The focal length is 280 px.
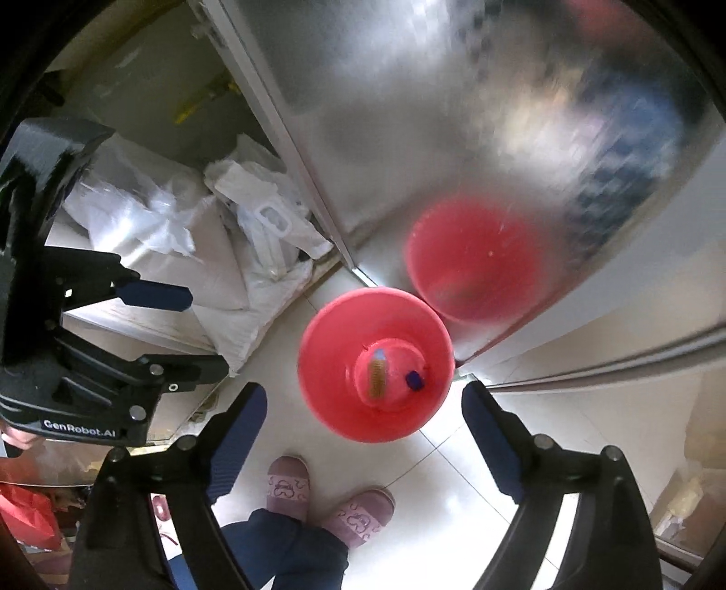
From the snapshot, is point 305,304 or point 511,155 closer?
point 511,155

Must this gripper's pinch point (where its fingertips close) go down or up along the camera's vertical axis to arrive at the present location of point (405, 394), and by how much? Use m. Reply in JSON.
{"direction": "down", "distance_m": 0.103}

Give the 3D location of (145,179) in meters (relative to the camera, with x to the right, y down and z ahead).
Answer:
(-0.301, -0.178, 0.258)

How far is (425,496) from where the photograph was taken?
47.2cm

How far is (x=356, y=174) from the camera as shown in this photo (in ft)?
0.757

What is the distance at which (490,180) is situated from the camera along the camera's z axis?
122 mm

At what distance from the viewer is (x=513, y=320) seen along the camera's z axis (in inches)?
8.20

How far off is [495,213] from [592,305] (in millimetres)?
78

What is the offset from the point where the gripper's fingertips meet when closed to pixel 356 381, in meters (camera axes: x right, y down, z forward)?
(-0.016, 0.086, 0.330)

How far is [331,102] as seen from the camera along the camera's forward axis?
15.7 centimetres

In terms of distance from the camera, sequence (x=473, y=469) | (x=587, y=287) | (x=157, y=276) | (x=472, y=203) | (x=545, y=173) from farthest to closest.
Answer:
(x=473, y=469) → (x=157, y=276) → (x=472, y=203) → (x=587, y=287) → (x=545, y=173)

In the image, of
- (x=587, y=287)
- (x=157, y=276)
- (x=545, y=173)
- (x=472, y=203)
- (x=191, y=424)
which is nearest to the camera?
(x=545, y=173)

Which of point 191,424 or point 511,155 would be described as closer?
point 511,155

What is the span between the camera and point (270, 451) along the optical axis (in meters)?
0.543

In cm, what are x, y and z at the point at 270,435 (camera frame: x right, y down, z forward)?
(-21.4, 28.5, 55.4)

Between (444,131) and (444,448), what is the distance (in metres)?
0.547

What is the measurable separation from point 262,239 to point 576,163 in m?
0.464

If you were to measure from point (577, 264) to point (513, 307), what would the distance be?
0.290 feet

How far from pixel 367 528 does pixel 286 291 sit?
18.67 inches

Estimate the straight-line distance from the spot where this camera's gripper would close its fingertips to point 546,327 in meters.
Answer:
0.140

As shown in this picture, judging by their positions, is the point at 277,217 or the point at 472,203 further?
the point at 277,217

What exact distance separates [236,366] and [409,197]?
453mm

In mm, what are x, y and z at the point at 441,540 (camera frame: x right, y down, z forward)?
(171, 517, 441)

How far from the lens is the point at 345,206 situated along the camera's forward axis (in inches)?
12.26

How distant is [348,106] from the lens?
15.0 cm

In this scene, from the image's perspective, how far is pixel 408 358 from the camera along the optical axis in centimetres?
45.4

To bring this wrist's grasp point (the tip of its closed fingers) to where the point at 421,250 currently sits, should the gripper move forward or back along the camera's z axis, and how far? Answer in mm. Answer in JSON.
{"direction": "forward", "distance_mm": 126}
